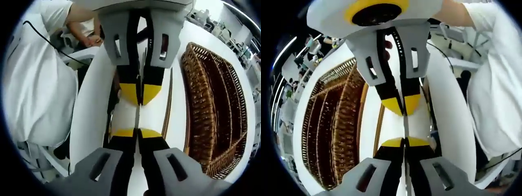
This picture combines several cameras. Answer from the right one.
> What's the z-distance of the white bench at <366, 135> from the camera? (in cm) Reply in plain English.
Looks like 13.9 cm.
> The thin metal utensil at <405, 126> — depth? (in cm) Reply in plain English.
It's about 13.3 cm away.
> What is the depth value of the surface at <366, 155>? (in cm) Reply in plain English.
12.1 cm from the camera.
